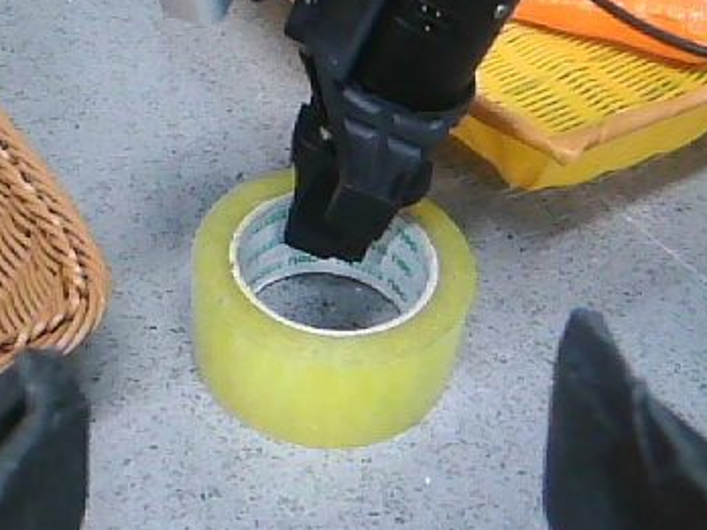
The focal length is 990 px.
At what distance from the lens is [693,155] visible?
54.1 cm

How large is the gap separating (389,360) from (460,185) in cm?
16.9

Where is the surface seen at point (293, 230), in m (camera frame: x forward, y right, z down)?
(0.401, -0.024, -0.014)

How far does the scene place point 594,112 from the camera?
54.1cm

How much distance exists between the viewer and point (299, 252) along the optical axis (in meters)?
0.435

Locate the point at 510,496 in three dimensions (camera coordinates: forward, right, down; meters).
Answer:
(0.376, 0.058, 0.085)

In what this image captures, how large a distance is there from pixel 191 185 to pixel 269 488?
0.171m

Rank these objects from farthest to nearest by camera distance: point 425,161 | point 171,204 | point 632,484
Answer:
point 171,204 > point 425,161 > point 632,484

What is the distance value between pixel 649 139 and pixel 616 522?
391 millimetres

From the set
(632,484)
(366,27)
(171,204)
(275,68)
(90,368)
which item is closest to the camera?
(632,484)

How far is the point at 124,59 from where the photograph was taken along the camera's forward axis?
549 millimetres

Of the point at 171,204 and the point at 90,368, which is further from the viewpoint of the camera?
the point at 171,204

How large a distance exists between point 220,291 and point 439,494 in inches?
4.33

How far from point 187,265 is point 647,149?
22.4 cm

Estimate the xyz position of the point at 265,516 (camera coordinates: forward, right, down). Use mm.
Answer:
(360, -31, 89)

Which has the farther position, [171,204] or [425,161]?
[171,204]

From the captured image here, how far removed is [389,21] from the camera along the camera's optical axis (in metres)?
0.323

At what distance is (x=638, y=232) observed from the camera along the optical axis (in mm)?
491

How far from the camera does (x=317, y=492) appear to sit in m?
0.369

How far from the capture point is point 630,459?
0.093 metres

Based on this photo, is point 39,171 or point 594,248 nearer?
point 39,171

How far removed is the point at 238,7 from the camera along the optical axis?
0.602 meters

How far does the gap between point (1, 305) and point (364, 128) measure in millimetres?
157
